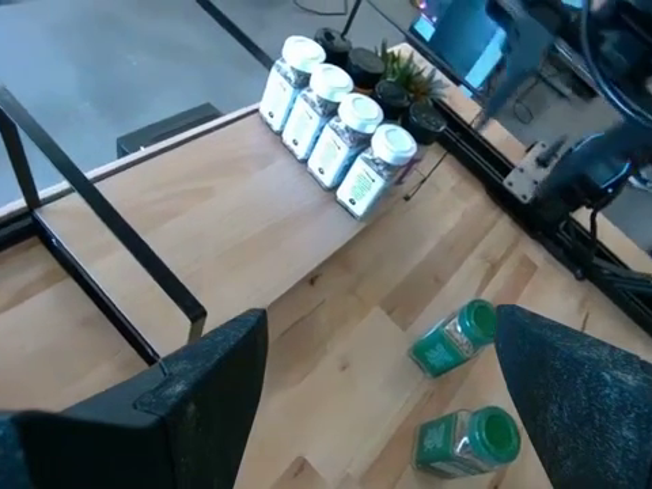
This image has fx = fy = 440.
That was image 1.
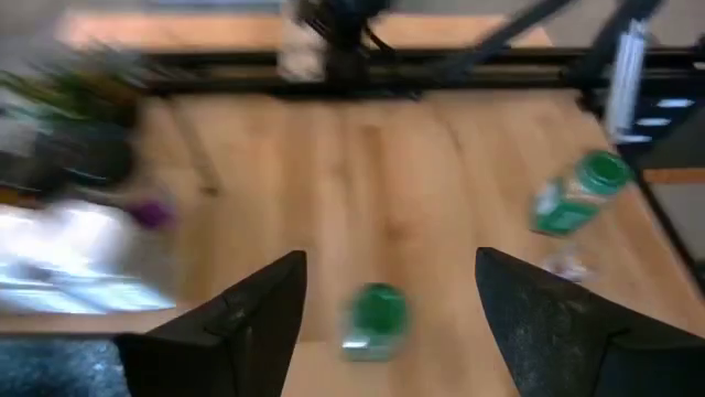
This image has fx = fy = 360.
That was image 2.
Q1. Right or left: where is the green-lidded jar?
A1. right

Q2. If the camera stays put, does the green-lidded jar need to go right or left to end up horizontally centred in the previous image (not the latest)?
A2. left

